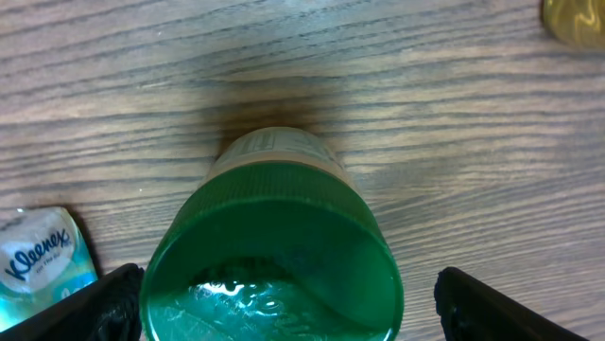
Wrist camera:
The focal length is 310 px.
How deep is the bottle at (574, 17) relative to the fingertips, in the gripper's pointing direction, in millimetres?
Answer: Still 73 millimetres.
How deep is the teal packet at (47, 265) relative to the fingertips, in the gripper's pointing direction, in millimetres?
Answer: Still 29 millimetres.
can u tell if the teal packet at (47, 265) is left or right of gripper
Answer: Going by the photo, left.
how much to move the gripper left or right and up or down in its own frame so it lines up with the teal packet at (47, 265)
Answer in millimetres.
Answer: Move 108 millimetres left and 21 millimetres down.
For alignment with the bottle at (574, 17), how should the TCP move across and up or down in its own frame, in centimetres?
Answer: It's 11.5 centimetres right and 7.6 centimetres up in the gripper's frame.
